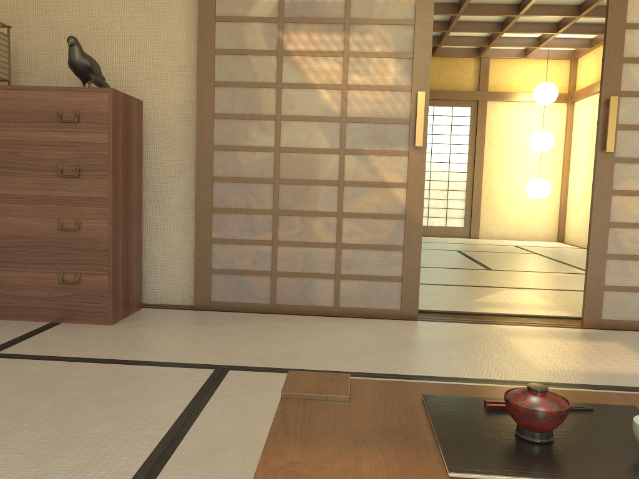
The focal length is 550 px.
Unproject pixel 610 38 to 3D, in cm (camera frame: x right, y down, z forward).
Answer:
(158, -109, 301)

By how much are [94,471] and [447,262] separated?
4810 millimetres

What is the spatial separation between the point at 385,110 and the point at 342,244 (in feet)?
2.62

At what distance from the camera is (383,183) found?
124 inches

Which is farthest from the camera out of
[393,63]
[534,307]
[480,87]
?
[480,87]

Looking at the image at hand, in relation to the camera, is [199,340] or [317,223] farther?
[317,223]

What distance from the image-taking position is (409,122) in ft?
10.2

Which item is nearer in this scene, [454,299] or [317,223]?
[317,223]

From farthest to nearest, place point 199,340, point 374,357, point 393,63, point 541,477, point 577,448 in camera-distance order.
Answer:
1. point 393,63
2. point 199,340
3. point 374,357
4. point 577,448
5. point 541,477

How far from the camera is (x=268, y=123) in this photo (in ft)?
10.4

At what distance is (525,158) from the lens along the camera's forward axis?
8.95 metres

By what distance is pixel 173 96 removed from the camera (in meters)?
3.29

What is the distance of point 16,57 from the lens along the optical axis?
10.9 feet

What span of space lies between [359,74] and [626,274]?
1.88 metres

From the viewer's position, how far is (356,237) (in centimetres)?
320

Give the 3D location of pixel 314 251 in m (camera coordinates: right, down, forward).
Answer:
(-0.03, 0.07, 3.22)

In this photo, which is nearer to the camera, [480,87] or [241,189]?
[241,189]

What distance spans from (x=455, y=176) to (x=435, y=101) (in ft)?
4.11

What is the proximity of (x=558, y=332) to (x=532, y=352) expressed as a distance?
19.5 inches

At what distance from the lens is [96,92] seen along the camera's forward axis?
2.72 meters

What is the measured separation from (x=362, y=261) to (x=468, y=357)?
93cm

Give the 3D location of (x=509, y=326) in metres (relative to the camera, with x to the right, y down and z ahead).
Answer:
(1.06, 0.49, 3.10)

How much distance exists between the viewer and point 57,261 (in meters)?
2.81
